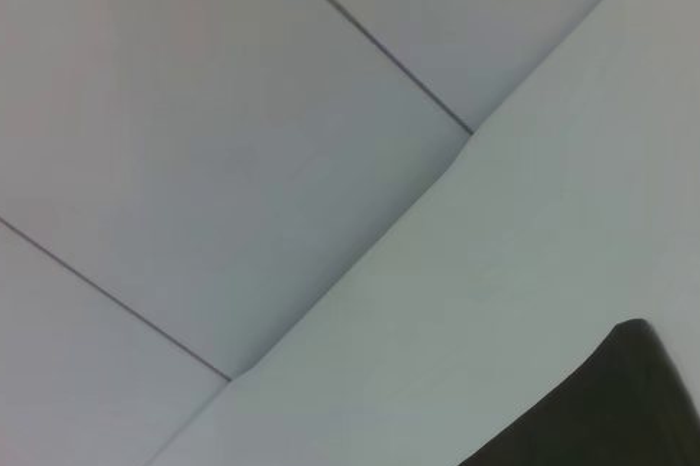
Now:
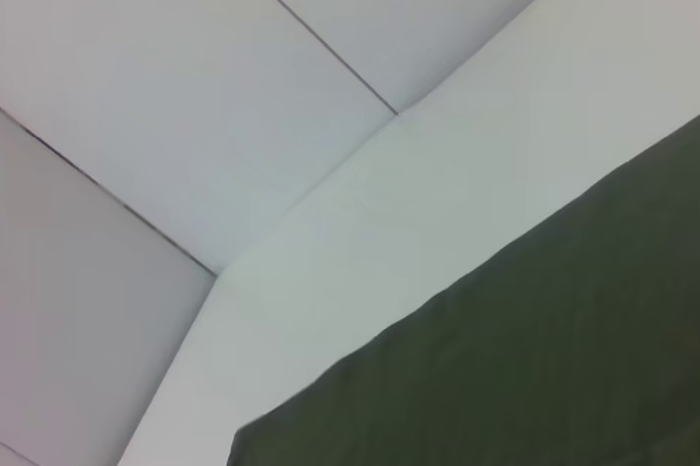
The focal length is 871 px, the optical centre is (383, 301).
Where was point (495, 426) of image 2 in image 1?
out of view
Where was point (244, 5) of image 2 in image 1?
[57, 291]
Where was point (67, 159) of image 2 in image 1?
out of view
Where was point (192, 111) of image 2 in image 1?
[5, 402]
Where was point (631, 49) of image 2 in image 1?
[457, 322]
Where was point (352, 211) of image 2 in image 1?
out of view
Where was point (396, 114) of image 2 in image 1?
[230, 380]
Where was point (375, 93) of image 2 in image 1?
[207, 361]
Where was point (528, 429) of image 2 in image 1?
out of view
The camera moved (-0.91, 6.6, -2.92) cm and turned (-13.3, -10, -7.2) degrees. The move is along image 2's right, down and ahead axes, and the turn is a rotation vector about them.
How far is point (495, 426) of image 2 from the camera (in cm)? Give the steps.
In image 1: out of view, so can't triangulate
Depth by eye ≈ 44.8 cm
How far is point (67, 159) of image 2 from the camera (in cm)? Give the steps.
In image 1: out of view, so can't triangulate
Depth by eye ≈ 116.2 cm
